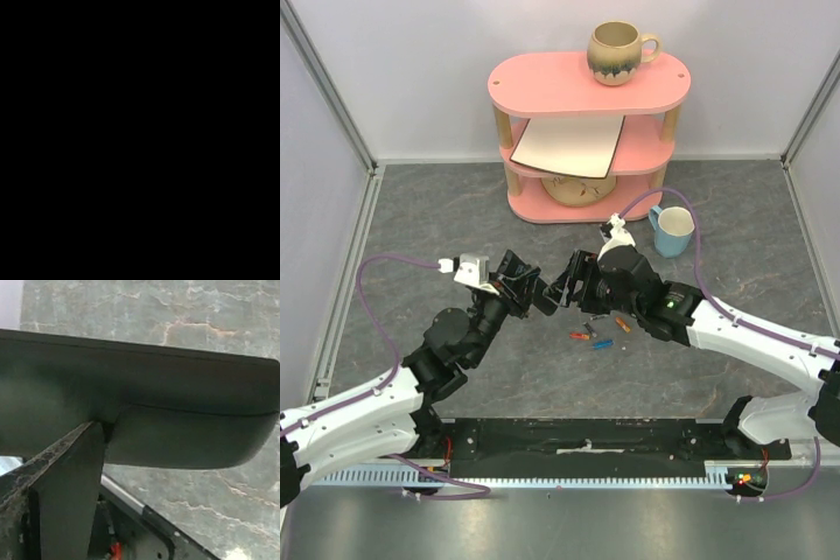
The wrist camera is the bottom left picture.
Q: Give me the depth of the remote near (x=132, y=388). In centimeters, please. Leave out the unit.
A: 14.9
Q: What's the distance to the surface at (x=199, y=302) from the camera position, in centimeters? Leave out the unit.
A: 39.1
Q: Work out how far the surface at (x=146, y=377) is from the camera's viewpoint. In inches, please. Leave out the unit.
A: 5.9
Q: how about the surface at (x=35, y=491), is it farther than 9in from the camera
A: Nope
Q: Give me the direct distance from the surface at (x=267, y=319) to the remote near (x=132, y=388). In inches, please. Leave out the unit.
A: 8.7
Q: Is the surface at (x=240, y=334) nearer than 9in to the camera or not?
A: Nope
